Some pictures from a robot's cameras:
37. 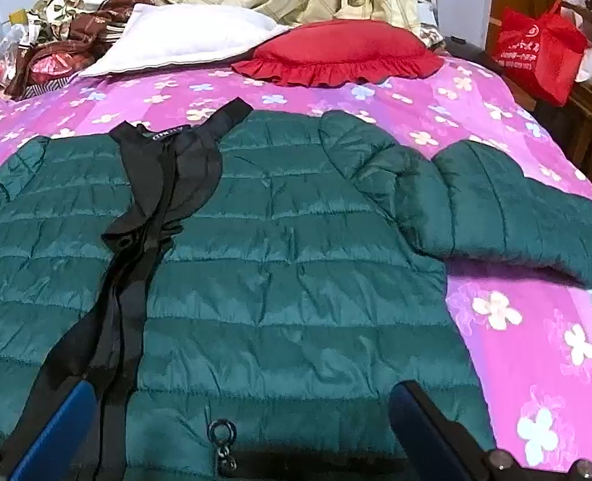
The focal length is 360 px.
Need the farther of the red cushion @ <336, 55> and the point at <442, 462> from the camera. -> red cushion @ <336, 55>
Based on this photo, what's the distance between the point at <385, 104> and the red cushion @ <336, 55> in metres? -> 0.138
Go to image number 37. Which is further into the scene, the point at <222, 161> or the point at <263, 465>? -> point at <222, 161>
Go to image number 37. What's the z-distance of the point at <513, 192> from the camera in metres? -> 0.262
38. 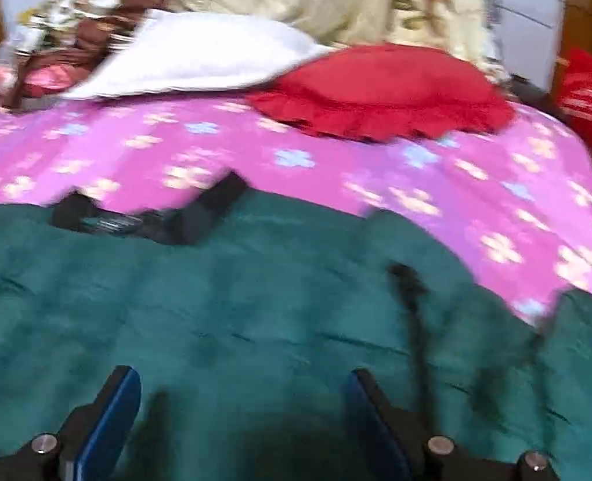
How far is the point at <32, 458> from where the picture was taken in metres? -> 0.052
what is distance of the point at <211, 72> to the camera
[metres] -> 0.482
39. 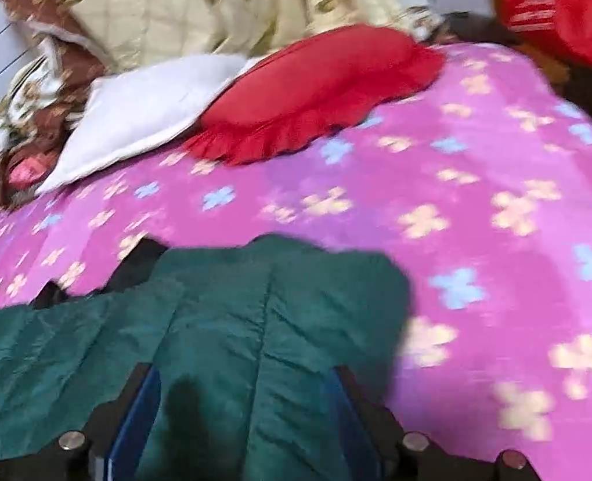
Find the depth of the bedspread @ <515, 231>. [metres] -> 0.247
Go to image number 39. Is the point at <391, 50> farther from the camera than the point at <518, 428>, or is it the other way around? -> point at <391, 50>
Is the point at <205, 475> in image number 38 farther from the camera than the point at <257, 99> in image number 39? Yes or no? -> No
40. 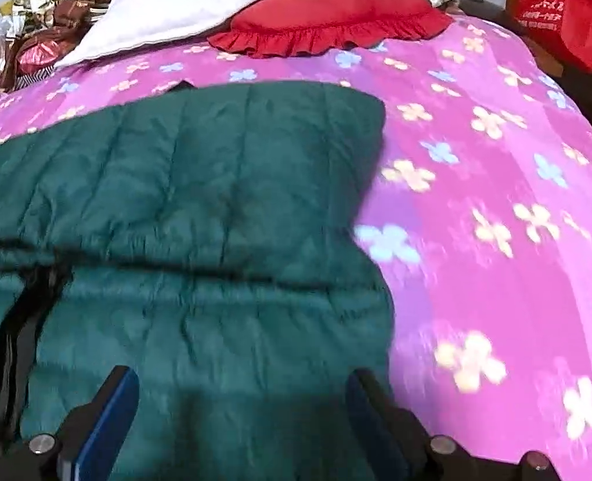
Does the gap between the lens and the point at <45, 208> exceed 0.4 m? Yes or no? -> No
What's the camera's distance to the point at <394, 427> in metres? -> 0.079
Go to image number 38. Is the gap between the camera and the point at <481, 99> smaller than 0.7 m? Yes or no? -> Yes
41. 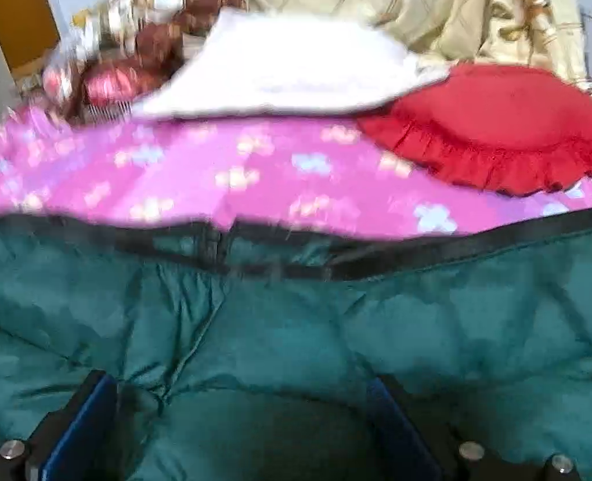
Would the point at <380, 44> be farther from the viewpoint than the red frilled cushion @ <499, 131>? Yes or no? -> Yes
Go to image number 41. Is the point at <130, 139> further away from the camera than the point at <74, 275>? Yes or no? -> Yes
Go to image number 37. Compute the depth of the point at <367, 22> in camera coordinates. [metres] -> 0.641
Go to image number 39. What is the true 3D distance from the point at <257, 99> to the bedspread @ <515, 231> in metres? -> 0.339
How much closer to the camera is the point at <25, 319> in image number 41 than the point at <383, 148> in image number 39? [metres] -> 0.250
